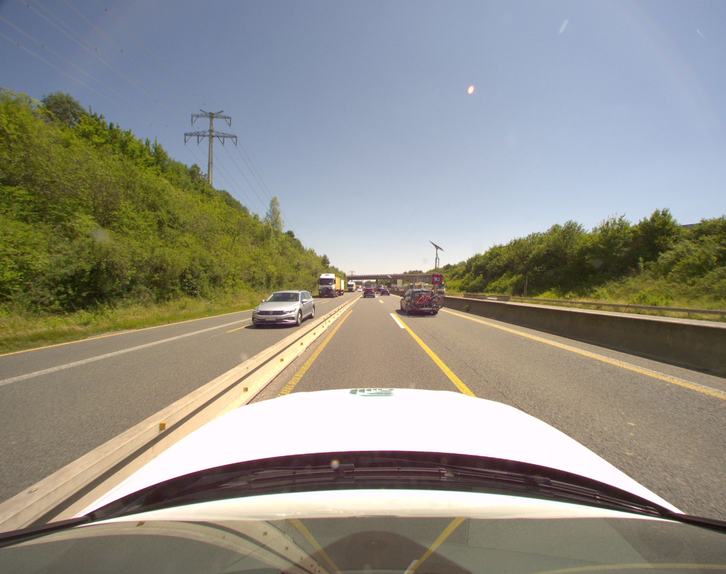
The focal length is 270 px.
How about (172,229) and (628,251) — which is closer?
(172,229)

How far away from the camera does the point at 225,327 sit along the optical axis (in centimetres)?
1095

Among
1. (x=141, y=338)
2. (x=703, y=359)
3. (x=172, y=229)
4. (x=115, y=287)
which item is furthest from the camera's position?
(x=172, y=229)

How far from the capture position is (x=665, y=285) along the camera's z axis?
2827cm

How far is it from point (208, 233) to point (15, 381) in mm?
21134

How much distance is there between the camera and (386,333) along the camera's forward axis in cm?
887

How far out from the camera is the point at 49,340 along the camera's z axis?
8149mm

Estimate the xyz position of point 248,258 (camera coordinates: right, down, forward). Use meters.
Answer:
(-13.62, -3.02, 30.84)

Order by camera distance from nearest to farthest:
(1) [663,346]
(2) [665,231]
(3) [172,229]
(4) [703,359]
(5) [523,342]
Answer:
(4) [703,359] → (1) [663,346] → (5) [523,342] → (3) [172,229] → (2) [665,231]

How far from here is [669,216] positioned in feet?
110

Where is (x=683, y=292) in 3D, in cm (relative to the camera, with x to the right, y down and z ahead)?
(2937, 69, 2531)

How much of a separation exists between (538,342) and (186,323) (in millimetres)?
13687

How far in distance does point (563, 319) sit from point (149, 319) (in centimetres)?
1642

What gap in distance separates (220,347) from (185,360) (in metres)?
1.40

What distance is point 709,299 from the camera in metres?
22.7

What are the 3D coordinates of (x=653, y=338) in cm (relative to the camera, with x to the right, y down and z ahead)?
(618, 114, 589)

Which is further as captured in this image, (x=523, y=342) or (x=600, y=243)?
(x=600, y=243)

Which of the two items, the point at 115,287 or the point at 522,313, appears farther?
the point at 115,287

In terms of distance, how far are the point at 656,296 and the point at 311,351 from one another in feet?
117

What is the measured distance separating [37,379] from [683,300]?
130 ft

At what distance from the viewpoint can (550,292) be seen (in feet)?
135

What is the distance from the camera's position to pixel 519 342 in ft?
24.1

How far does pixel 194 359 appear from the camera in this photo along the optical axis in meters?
5.93
